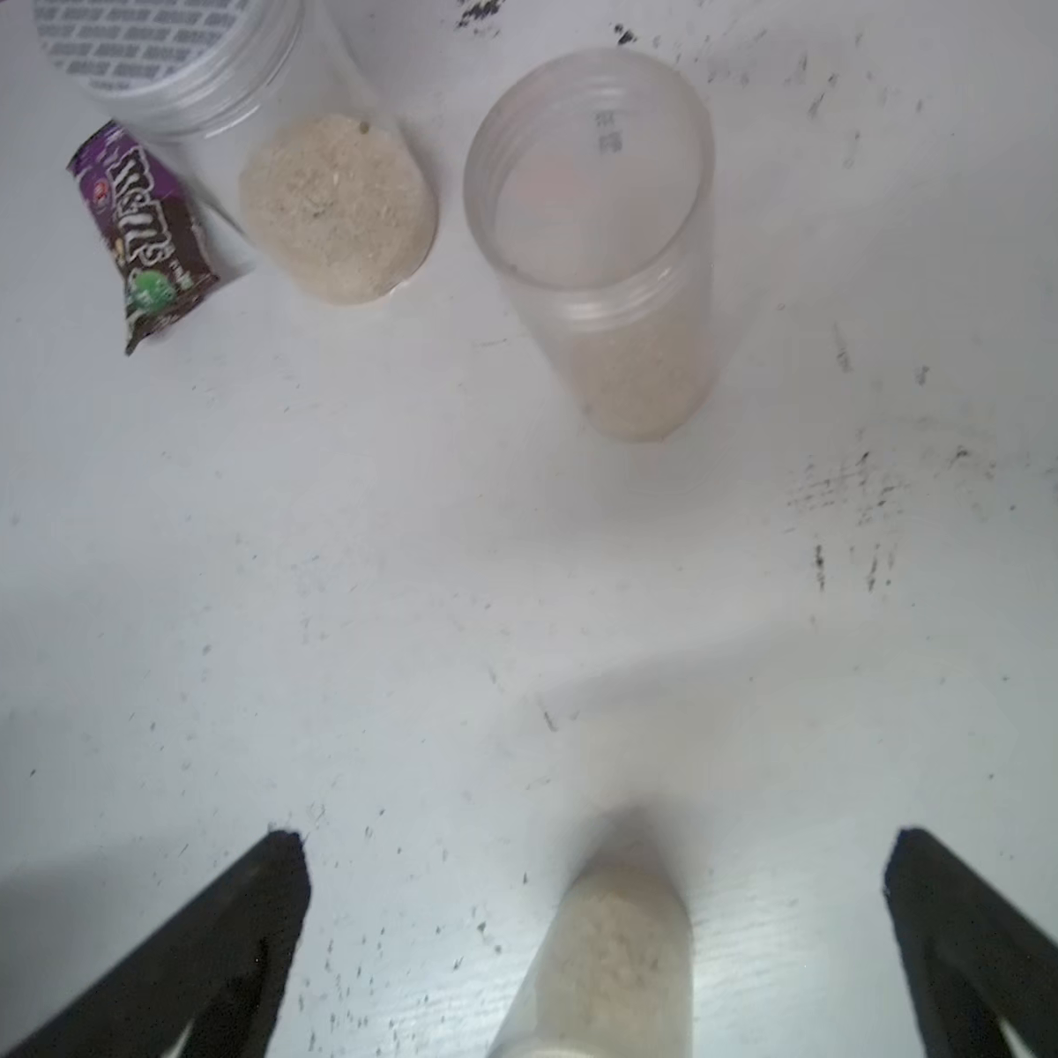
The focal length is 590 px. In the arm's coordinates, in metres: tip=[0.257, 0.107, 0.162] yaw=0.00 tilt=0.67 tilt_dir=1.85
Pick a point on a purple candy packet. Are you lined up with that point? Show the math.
Purple candy packet: pixel (134, 192)
Where the gripper would land if lowered vertically: (679, 725)
Error right in the picture ≈ -0.266 m
Error up in the picture ≈ 0.237 m
Picture right, in the arm's axes = (cos(yaw), sin(yaw)) = (cos(0.00), sin(0.00)) = (1.000, 0.000)
Picture up, in the arm's axes = (-sin(yaw), cos(yaw)) = (0.000, 1.000)
Move = error right * picture right + error up * picture up = -0.266 * (1.000, 0.000) + 0.237 * (0.000, 1.000) = (-0.266, 0.237) m
New position = tip + move = (0.257, 0.107) + (-0.266, 0.237) = (-0.009, 0.344) m
Length of the move = sqrt((-0.266)^2 + 0.237^2) = 0.356 m
Lined up (within 0.02 m)? 0.356 >= 0.02, so no
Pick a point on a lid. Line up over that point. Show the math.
Lid: pixel (122, 46)
Where the gripper would land if lowered vertically: (679, 725)
Error right in the picture ≈ -0.154 m
Error up in the picture ≈ 0.197 m
Picture right, in the arm's axes = (cos(yaw), sin(yaw)) = (cos(0.00), sin(0.00)) = (1.000, 0.000)
Picture up, in the arm's axes = (-sin(yaw), cos(yaw)) = (0.000, 1.000)
Move = error right * picture right + error up * picture up = -0.154 * (1.000, 0.000) + 0.197 * (0.000, 1.000) = (-0.154, 0.197) m
New position = tip + move = (0.257, 0.107) + (-0.154, 0.197) = (0.103, 0.304) m
Length of the move = sqrt((-0.154)^2 + 0.197^2) = 0.250 m
Lined up before the move (within 0.02 m)? 0.250 >= 0.02, so no
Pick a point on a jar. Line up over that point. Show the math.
Jar: pixel (240, 90)
Where the gripper would land if lowered vertically: (679, 725)
Error right in the picture ≈ -0.123 m
Error up in the picture ≈ 0.189 m
Picture right, in the arm's axes = (cos(yaw), sin(yaw)) = (cos(0.00), sin(0.00)) = (1.000, 0.000)
Picture up, in the arm's axes = (-sin(yaw), cos(yaw)) = (0.000, 1.000)
Move = error right * picture right + error up * picture up = -0.123 * (1.000, 0.000) + 0.189 * (0.000, 1.000) = (-0.123, 0.189) m
New position = tip + move = (0.257, 0.107) + (-0.123, 0.189) = (0.134, 0.296) m
Length of the move = sqrt((-0.123)^2 + 0.189^2) = 0.225 m
Lined up before the move (within 0.02 m)? 0.225 >= 0.02, so no
